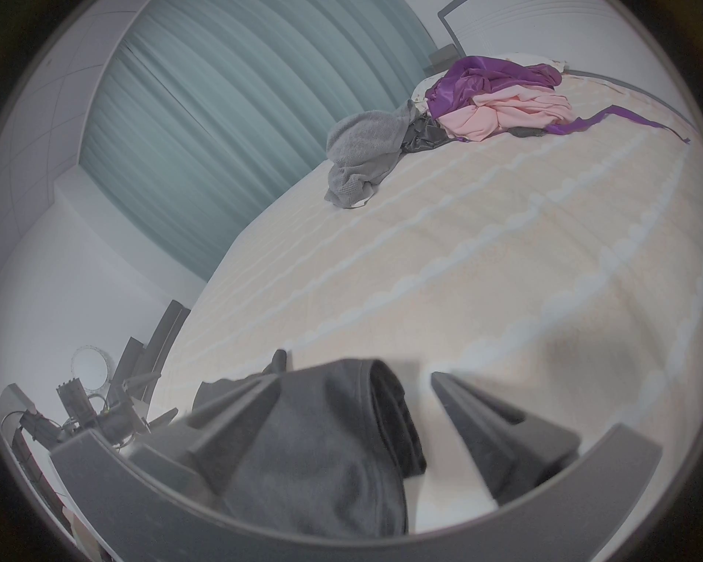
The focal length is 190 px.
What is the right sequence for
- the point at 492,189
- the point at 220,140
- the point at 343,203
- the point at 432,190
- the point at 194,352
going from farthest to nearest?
the point at 220,140, the point at 194,352, the point at 343,203, the point at 432,190, the point at 492,189

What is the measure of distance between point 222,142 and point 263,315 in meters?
1.656

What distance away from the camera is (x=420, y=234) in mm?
184

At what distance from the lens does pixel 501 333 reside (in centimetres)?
9.4

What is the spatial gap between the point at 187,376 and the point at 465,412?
0.570 meters

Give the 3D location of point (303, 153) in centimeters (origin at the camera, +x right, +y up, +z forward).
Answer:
(-35.8, 96.6, 126.1)

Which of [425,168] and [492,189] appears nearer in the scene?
[492,189]

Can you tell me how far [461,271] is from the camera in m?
0.134

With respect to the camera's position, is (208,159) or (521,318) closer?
(521,318)

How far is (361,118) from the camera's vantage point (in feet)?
1.023

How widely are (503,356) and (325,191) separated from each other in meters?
0.537

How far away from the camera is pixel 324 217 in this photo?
36.9cm

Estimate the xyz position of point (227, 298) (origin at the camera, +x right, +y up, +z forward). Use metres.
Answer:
(-0.345, -0.048, 0.474)

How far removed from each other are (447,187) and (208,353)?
52.2 centimetres

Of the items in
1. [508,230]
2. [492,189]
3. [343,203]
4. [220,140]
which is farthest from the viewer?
[220,140]

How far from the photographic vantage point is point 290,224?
50.9 centimetres

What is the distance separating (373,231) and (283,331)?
0.553 feet

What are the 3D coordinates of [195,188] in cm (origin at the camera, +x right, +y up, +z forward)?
(-142.0, 84.1, 133.4)

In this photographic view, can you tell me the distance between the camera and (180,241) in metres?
1.716

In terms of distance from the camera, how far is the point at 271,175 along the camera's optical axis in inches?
53.61

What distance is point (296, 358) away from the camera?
18.3cm

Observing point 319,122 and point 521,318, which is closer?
point 521,318

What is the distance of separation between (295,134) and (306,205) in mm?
1092
